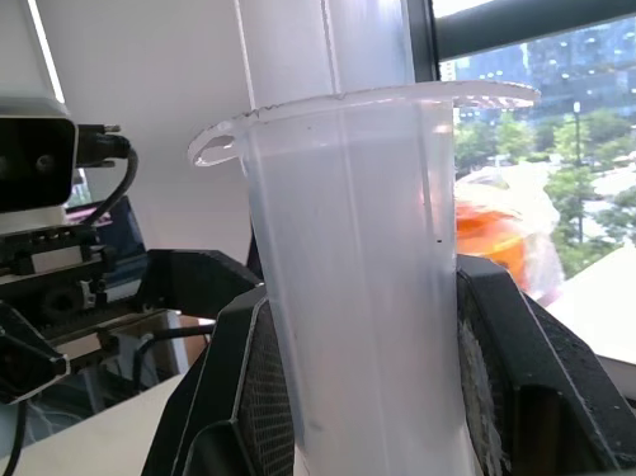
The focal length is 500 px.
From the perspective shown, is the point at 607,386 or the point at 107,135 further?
the point at 107,135

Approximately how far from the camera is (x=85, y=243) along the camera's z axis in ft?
0.640

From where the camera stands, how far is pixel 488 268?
0.270ft

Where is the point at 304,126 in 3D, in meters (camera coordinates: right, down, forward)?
(-0.002, -0.017, 0.077)

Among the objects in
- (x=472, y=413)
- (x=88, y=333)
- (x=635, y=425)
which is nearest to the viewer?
(x=635, y=425)

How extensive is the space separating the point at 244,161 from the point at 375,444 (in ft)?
0.181

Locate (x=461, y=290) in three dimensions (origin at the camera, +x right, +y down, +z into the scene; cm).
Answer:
(2.4, 0.9, 8.4)

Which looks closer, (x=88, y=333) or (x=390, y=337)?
(x=390, y=337)

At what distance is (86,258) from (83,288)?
0.013 meters

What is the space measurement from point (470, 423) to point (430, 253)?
0.104 ft

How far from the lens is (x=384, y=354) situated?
0.275 feet

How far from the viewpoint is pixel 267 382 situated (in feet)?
0.254

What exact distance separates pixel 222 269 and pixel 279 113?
0.359ft

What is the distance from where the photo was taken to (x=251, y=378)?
7.0 centimetres

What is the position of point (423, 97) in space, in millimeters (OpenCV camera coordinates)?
(16, -21, 76)

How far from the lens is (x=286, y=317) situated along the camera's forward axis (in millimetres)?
85

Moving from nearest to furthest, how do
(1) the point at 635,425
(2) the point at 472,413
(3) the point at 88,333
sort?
(1) the point at 635,425 < (2) the point at 472,413 < (3) the point at 88,333

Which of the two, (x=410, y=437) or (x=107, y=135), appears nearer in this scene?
(x=410, y=437)

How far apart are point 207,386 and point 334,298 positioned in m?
0.025

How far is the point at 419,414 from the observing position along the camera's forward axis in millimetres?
88

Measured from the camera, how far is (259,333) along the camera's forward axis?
3.14 inches

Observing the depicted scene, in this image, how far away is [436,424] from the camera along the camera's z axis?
89 mm
